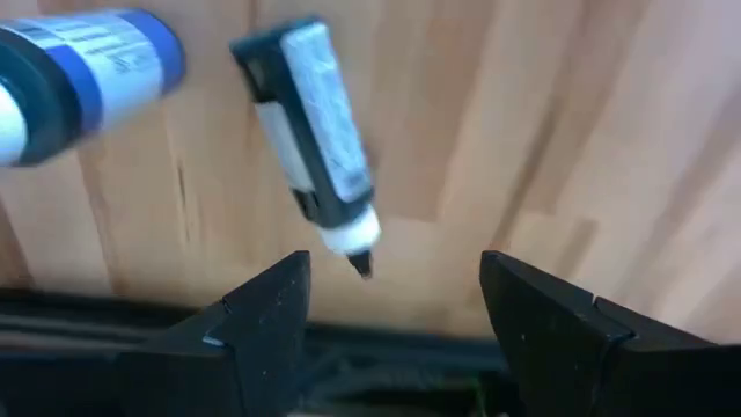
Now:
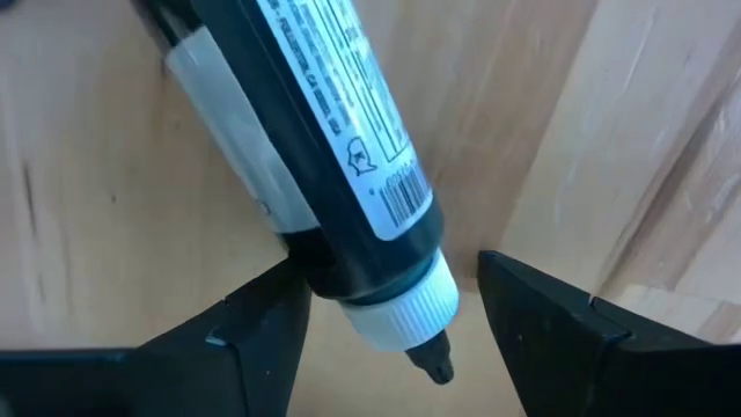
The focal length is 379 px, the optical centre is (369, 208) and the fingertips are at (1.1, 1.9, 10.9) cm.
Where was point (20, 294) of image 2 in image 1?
[176, 238]
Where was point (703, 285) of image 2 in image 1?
[569, 209]
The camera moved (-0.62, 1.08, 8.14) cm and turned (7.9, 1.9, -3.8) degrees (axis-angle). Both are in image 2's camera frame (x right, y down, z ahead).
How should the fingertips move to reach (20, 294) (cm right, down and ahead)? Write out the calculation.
Same point in image 1: (176, 238)
Lens distortion: small
Without the rotation = (176, 238) rotated by (-7.9, -1.9, 3.8) degrees = (153, 279)
Shift in x = 153 - 20 = 133 px
Pixels from centre = 153 - 369 = -216 px
Depth = (focal length × move right - pixels from centre × move ahead) / shift = (379 × (-0.62) - (-216) × 8.14) / 133 = (-234.98 - (-1758.24)) / 133 = 1523.26 / 133 = 11.5 cm
Right of the camera = (x - centre x) × depth / focal length = (20 - 369) × 11.5 / 379 = -10.6 cm
Down from the camera = (y - centre y) × depth / focal length = (294 - 208) × 11.5 / 379 = 2.6 cm
Offset = (right, down, depth) - fingertips = (-10.6, 2.6, 11.5) - (1.1, 1.9, 10.9) = (-11.7, 0.7, 0.6) cm
Is that point where the fingertips would close? no
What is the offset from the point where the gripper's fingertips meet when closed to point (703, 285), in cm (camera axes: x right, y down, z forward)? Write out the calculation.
Same point in image 1: (569, 209)
Lens distortion: small
Without the rotation = (569, 209) rotated by (-7.9, -1.9, 3.8) degrees = (553, 274)
Shift in x = 553 - 703 = -150 px
Pixels from centre = 553 - 369 = 184 px
Depth = (focal length × move right - pixels from centre × move ahead) / shift = (379 × (-0.62) - 184 × 8.14) / (-150) = (-234.98 - 1497.76) / (-150) = -1732.74 / (-150) = 11.6 cm
Right of the camera ≈ 10.4 cm
Down from the camera ≈ 2.4 cm
Offset = (right, down, depth) - fingertips = (10.4, 2.4, 11.6) - (1.1, 1.9, 10.9) = (9.3, 0.5, 0.7) cm
Is that point where the fingertips would close? no
